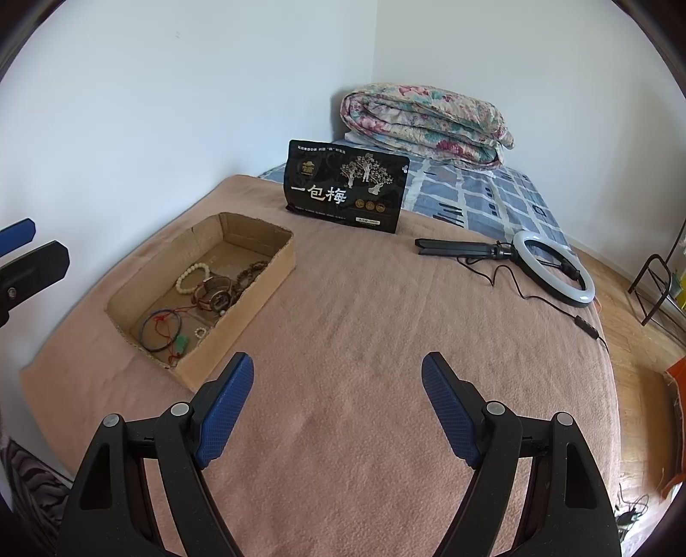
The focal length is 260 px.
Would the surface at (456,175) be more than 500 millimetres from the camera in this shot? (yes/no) Yes.
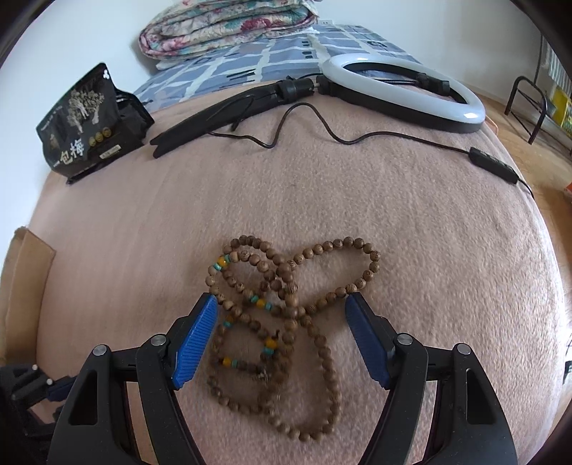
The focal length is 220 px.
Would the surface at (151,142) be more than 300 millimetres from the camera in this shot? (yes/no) No.
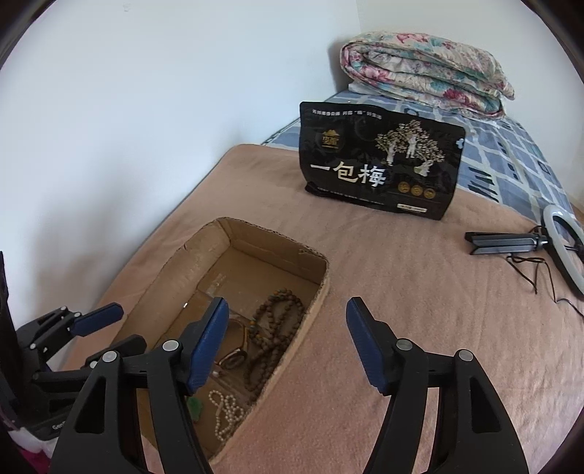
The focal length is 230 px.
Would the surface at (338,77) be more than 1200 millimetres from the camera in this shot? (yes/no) No.
